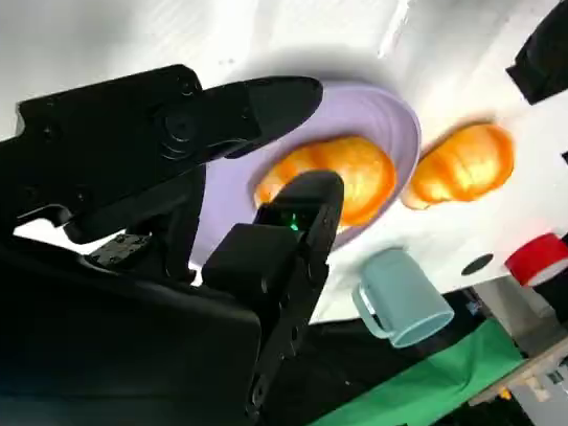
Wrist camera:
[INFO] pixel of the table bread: [463, 165]
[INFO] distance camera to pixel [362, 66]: 264 mm.
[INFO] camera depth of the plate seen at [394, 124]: 299 mm.
